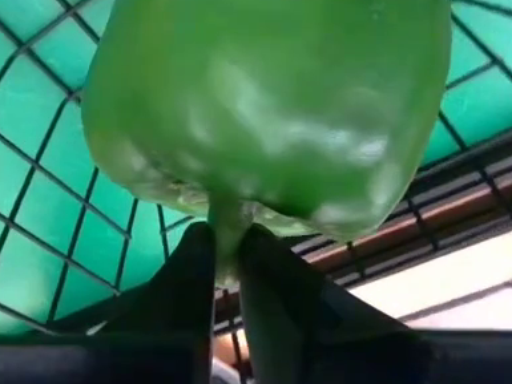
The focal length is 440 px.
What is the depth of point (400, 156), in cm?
9.2
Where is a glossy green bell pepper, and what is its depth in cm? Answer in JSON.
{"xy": [269, 84], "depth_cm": 8.3}
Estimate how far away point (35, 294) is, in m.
0.30
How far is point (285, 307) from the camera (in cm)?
6.7
